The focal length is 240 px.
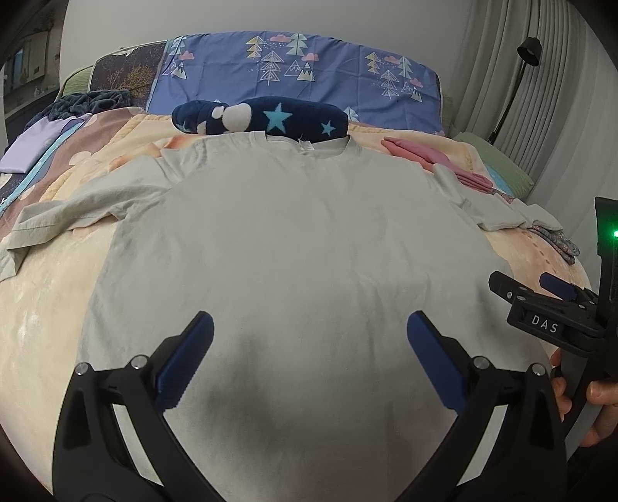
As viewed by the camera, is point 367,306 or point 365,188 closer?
point 367,306

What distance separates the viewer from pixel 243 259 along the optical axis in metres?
0.193

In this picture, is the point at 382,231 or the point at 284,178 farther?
the point at 284,178

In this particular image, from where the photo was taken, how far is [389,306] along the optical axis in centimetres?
18.0

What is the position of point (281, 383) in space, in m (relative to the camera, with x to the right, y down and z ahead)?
(-0.017, 0.085, 0.127)

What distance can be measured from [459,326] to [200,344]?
0.205 meters

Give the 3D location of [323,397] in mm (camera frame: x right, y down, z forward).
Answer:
(8, 94, 124)

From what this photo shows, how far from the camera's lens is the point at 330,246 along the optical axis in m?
0.223

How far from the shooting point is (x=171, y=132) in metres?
0.490

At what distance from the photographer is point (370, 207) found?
291mm

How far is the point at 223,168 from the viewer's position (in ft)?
0.973

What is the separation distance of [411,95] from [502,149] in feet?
1.977

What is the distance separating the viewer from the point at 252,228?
0.225 meters

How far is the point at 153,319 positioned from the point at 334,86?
1.156 m

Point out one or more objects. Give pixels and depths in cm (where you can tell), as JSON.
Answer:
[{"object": "big grey T-shirt", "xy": [290, 239], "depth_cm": 22.2}, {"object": "black lamp", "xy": [529, 50]}]

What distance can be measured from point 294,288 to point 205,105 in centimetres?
42.9

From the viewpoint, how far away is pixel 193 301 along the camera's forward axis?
0.510 feet

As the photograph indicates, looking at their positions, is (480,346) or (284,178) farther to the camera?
(284,178)
